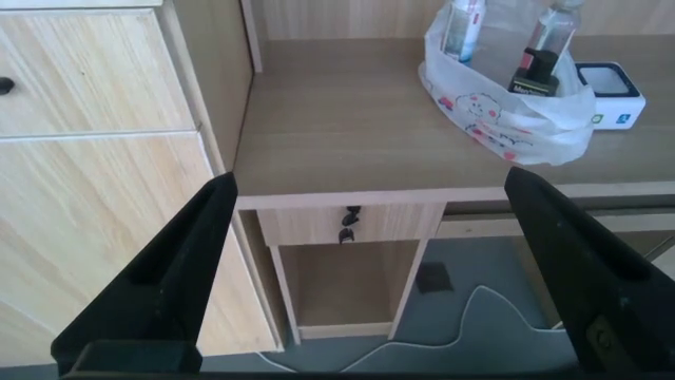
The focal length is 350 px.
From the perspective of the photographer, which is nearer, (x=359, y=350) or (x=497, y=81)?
(x=497, y=81)

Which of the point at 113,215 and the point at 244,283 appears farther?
the point at 244,283

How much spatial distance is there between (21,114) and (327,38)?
1.825 feet

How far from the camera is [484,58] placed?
600 millimetres

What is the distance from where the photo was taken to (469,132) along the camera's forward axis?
54.7cm

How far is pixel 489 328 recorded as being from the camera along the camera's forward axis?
1030mm

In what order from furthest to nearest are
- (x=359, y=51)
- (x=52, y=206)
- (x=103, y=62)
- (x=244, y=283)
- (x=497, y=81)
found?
1. (x=359, y=51)
2. (x=244, y=283)
3. (x=497, y=81)
4. (x=52, y=206)
5. (x=103, y=62)

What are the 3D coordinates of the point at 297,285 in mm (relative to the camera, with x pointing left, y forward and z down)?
(104, 937, 233)

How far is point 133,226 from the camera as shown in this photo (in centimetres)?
49.8

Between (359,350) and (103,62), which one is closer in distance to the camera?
(103,62)

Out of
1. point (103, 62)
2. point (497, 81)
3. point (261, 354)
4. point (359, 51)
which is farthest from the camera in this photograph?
point (261, 354)

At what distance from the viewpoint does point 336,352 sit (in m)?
0.992

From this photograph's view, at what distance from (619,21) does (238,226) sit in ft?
3.034

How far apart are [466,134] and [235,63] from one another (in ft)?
1.238

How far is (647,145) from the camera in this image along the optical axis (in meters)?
0.550

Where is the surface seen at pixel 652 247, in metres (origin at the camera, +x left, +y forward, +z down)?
(-0.637, 0.695, 0.096)

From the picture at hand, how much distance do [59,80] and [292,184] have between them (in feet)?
0.892

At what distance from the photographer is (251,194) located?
0.468 m

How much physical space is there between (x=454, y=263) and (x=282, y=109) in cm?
82.0

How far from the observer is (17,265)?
552 millimetres

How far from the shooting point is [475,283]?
3.631ft

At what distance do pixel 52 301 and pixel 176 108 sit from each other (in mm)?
544

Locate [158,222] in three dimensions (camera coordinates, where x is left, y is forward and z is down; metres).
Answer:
(0.254, 0.494, 0.033)
